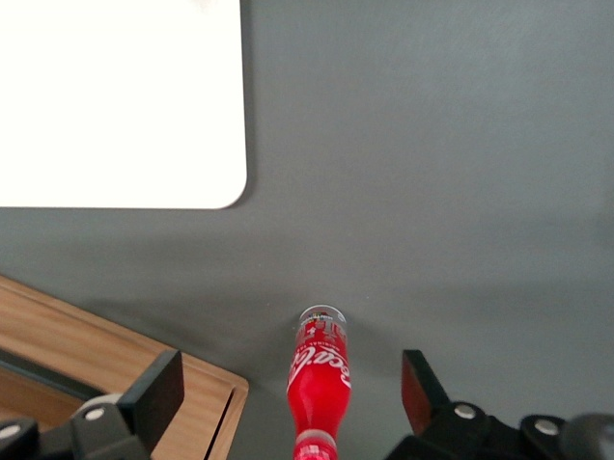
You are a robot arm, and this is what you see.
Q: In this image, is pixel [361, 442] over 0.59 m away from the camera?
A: Nope
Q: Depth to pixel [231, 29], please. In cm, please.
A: Approx. 32.7 cm
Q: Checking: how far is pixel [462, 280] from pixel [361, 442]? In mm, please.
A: Approx. 227 mm
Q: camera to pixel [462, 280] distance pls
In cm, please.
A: Approx. 38.0 cm
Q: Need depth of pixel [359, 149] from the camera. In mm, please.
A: Approx. 352 mm
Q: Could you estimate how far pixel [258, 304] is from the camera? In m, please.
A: Approx. 0.395 m
